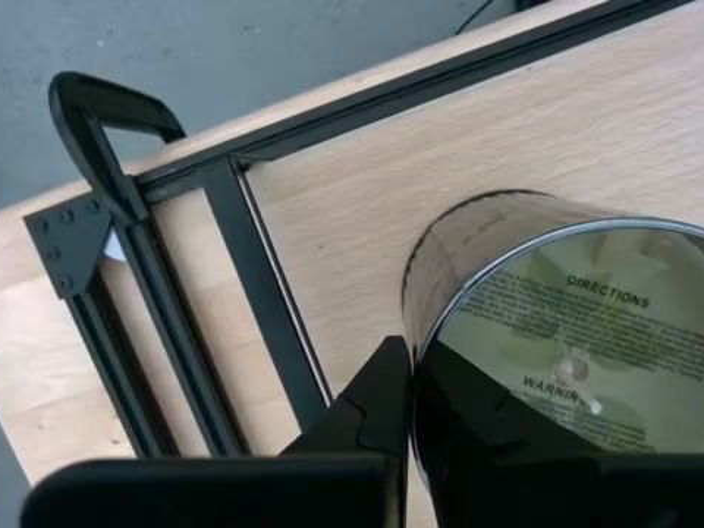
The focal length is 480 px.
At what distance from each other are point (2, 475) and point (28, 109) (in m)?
1.03

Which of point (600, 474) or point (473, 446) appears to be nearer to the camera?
point (600, 474)

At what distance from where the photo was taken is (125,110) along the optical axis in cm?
33.3

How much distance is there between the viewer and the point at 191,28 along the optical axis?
3.558 feet

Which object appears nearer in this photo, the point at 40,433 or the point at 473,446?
the point at 473,446

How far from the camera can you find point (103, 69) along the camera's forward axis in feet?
3.70

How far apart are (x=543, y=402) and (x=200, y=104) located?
1154 millimetres

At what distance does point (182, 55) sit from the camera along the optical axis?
110.0 cm

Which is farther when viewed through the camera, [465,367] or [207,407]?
[207,407]

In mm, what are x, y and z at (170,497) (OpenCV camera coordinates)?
(-14, 18, 36)

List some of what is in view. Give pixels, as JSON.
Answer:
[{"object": "glass wall", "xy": [415, 345]}]

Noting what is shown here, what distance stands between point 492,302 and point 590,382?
0.03 metres

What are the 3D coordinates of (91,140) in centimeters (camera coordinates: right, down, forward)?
(-15.6, -7.4, 28.7)

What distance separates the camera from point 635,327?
0.12 m

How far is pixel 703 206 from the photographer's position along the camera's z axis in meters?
0.15

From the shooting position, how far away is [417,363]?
3.59 inches

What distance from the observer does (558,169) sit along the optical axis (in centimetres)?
15.2
